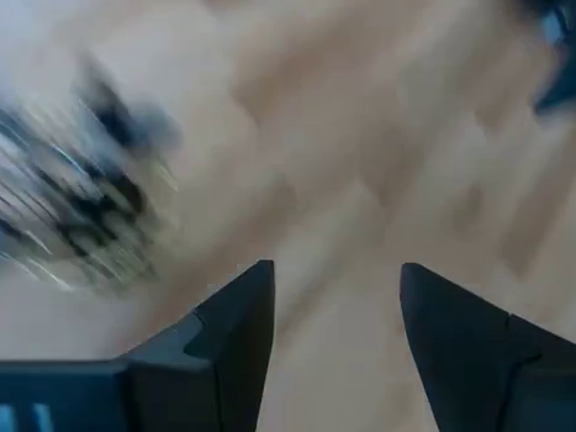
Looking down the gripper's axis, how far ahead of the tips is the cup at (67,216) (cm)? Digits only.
14.7
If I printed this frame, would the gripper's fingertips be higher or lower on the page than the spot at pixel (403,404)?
higher
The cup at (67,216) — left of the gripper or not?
yes
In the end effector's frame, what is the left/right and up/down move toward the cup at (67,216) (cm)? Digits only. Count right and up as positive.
[-16.9, -3.5]
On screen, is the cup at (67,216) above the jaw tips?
yes
